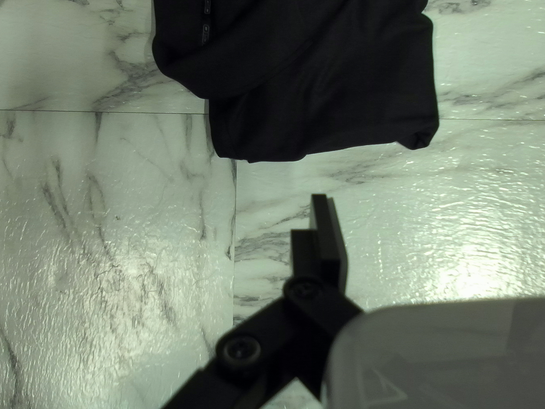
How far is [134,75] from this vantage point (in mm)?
380

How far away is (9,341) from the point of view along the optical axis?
1.266 ft

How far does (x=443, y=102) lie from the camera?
0.37 metres

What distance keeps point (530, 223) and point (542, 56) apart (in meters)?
0.15

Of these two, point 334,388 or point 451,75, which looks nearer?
point 334,388

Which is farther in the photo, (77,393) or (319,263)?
(77,393)

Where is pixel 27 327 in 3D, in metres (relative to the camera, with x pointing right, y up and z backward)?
(-0.232, -0.116, -0.385)

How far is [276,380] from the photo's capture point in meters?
0.10

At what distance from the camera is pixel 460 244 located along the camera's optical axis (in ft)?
1.21

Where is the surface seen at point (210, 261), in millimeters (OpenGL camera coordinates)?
(-57, -53, -378)

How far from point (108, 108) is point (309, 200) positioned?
20.4cm

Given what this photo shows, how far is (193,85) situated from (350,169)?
15.7 cm

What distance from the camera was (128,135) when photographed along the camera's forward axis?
38.1 cm

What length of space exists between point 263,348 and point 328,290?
21mm

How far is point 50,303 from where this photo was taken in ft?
1.26

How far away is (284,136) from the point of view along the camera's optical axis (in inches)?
14.30

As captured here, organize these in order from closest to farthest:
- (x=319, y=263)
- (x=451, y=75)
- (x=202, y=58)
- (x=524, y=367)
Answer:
(x=524, y=367) → (x=319, y=263) → (x=202, y=58) → (x=451, y=75)

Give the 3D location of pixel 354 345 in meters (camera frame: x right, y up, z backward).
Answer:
(0.014, -0.025, -0.071)

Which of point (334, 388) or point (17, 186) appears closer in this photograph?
point (334, 388)

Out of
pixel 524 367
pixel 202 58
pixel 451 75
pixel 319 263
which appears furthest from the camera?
pixel 451 75

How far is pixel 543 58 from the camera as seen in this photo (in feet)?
1.19

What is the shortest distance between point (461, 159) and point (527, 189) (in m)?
0.06

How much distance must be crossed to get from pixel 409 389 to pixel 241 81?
0.32 meters
